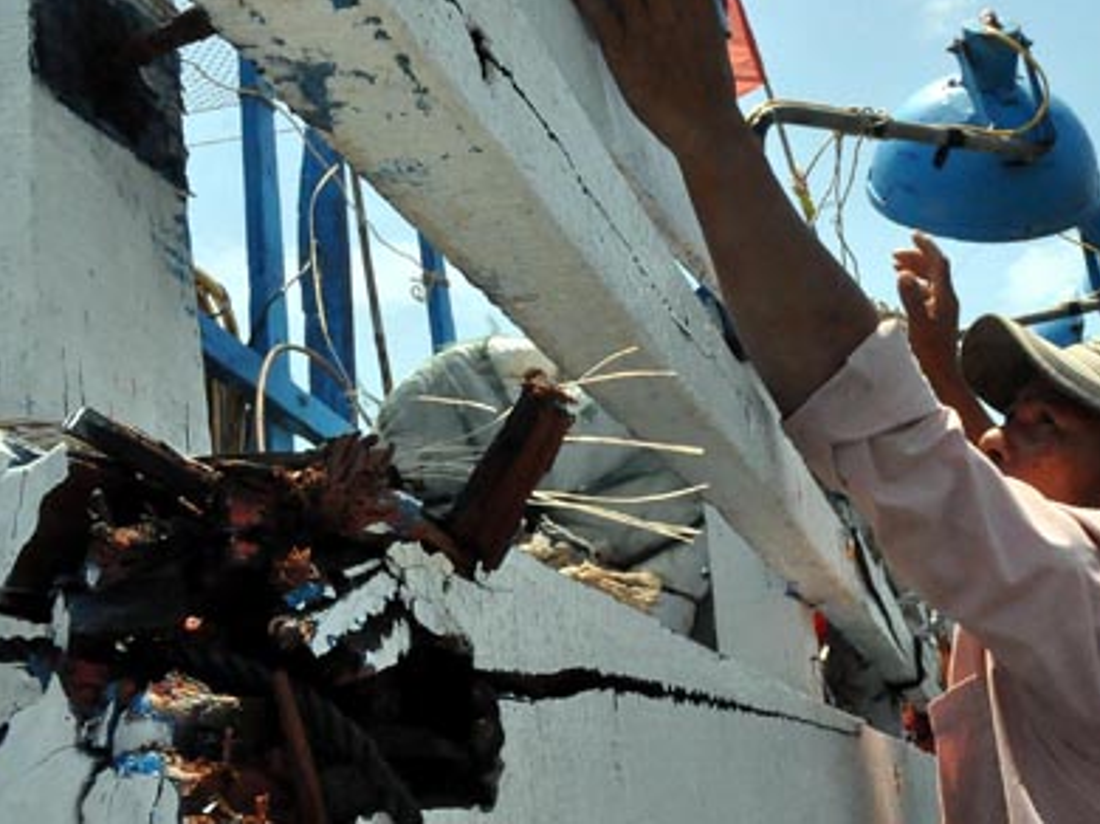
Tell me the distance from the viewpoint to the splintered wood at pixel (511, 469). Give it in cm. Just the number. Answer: 174.3
